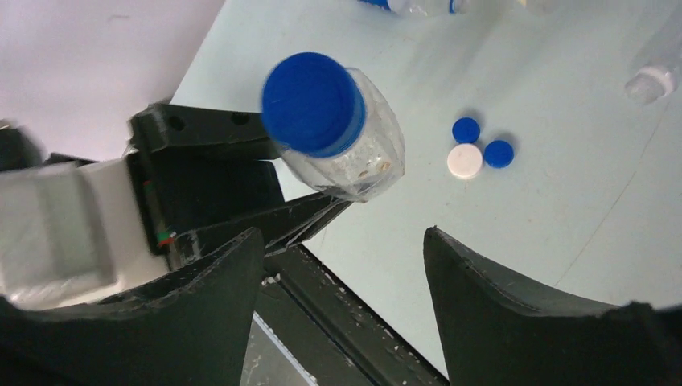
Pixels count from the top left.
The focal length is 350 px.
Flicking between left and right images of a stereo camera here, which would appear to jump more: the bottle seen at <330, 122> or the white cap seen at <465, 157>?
the bottle
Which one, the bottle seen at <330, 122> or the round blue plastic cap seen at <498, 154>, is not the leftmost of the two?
the round blue plastic cap
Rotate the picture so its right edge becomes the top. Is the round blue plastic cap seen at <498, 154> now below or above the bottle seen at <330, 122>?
above
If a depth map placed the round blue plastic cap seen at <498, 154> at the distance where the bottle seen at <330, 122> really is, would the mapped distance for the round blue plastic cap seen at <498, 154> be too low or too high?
too low
